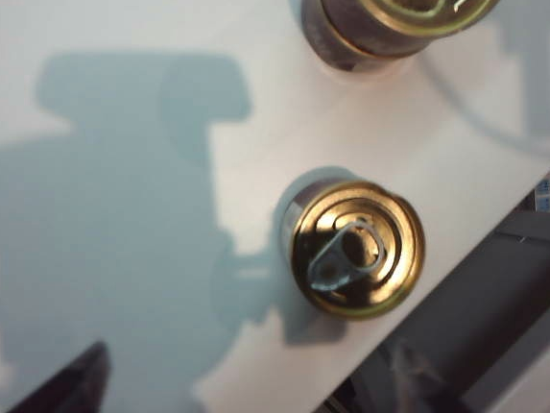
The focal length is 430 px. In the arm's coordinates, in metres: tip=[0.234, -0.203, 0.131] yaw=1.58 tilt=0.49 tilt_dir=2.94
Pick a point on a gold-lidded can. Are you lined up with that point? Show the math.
Gold-lidded can: pixel (352, 237)
Spot straight below the gripper: (247, 260)
Error right in the image ≈ 0.040 m
Error up in the image ≈ 0.016 m
Image right, in the arm's axes = (cos(yaw), sin(yaw)) = (cos(1.58), sin(1.58)) = (-0.009, 1.000)
Image up, in the arm's axes = (-sin(yaw), cos(yaw)) = (-1.000, -0.009)
Move = error right × image right + error up × image up = 0.040 × (-0.009, 1.000) + 0.016 × (-1.000, -0.009) = (-0.016, 0.040) m
Target = tip + move = (0.234, -0.203) + (-0.016, 0.040) = (0.218, -0.163) m
Distance to move = √((-0.016)² + 0.040²) = 0.043 m
Lined up (within 0.02 m)? 0.043 ≥ 0.02, so no
